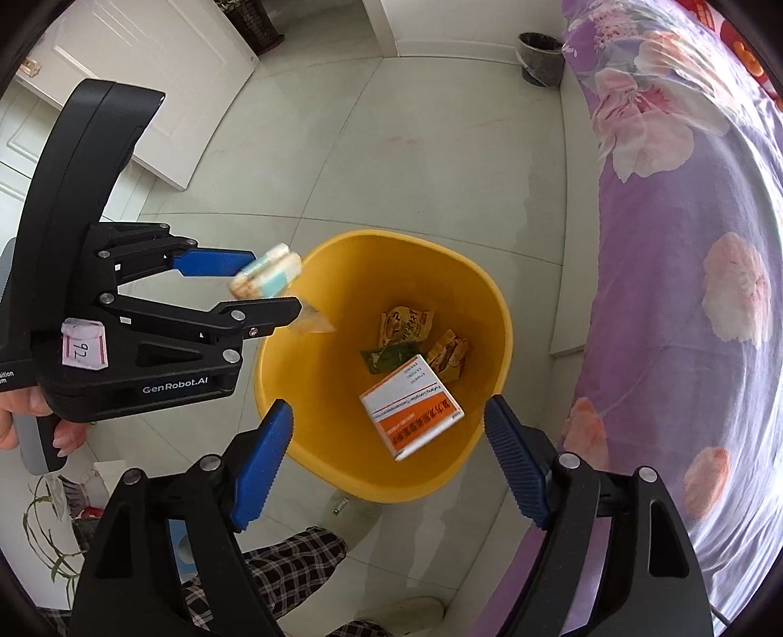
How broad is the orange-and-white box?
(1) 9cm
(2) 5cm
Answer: (2)
